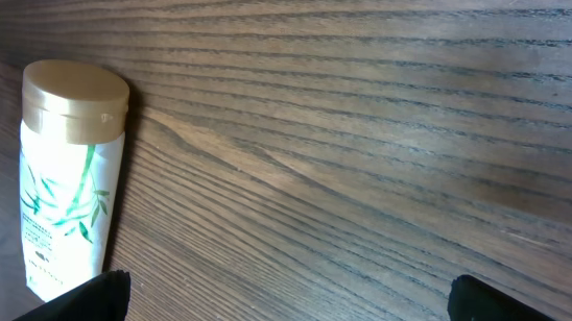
> Depth estimate for the spot at pixel 137,177, please.
approximately 21.0 cm
> How much further from the camera does the spot at pixel 354,14 appear to be than the spot at pixel 67,315?
approximately 6.2 cm
> What depth does the camera see the spot at pixel 142,202 at?
approximately 21.1 cm
> Checking: how far is the spot at pixel 120,279 from the spot at pixel 142,202?
approximately 12.8 cm
> the depth at the spot at pixel 120,279?
approximately 9.1 cm
